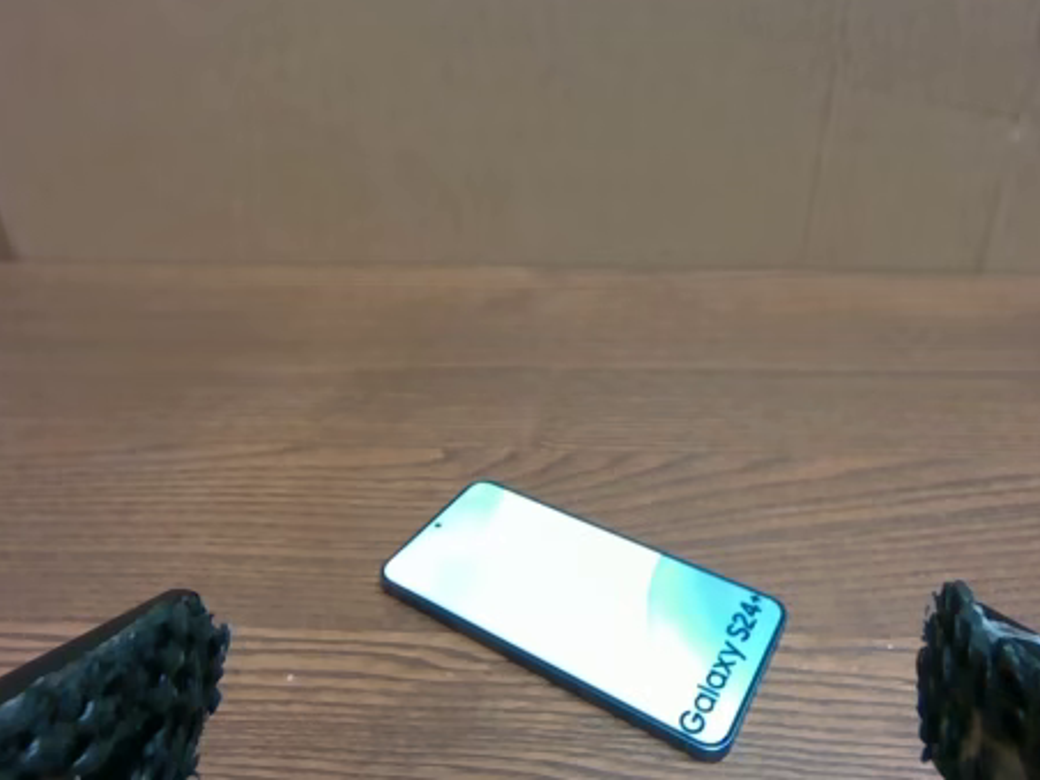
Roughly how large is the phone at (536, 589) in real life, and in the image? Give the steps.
Physical size ≈ 15.7 cm
Edges: (415, 535), (756, 687)
Size in pixels = √((756 - 415)² + (687 - 535)²) = 373 px
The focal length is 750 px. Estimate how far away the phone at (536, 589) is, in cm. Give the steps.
Depth = focal length × physical size / size in pixels = 750 × 15.7 / 373 = 31.6 cm
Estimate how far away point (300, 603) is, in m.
0.31
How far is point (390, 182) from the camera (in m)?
0.60
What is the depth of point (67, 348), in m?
0.51
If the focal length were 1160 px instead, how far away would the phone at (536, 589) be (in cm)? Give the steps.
Depth = focal length × physical size / size in pixels = 1160 × 15.7 / 373 = 48.8 cm
